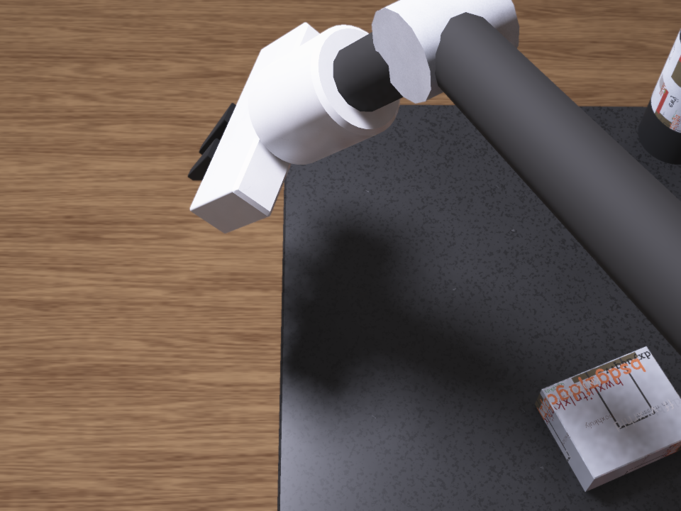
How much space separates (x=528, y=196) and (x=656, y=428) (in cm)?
22.4

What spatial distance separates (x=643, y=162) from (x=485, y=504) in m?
0.334

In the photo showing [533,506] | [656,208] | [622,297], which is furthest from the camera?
[622,297]

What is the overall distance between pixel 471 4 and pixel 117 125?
162.9 cm

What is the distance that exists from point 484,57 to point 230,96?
1.664 meters

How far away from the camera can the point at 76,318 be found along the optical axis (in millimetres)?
1813

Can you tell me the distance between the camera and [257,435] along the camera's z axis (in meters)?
1.706

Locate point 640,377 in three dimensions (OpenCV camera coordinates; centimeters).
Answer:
(21.3, 8.6, 72.1)

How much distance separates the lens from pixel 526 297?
0.784 meters

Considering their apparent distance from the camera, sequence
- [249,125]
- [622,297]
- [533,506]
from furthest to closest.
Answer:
[622,297]
[533,506]
[249,125]

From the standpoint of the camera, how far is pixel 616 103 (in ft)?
6.932

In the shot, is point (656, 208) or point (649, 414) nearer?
point (656, 208)

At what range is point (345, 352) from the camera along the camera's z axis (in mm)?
755

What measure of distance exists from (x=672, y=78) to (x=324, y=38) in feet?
1.147

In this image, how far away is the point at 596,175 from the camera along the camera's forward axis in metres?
0.403

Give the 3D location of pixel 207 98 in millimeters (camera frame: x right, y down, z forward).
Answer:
(-273, -323, 2090)

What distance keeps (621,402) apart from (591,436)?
0.034m

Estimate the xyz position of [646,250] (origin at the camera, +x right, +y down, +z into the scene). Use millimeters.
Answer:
(112, -2, 373)

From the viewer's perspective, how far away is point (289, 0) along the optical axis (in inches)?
88.35

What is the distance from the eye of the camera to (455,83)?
484 mm

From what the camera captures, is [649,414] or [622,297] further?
[622,297]

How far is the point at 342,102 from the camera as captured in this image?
0.569 meters

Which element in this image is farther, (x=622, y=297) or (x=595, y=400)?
(x=622, y=297)
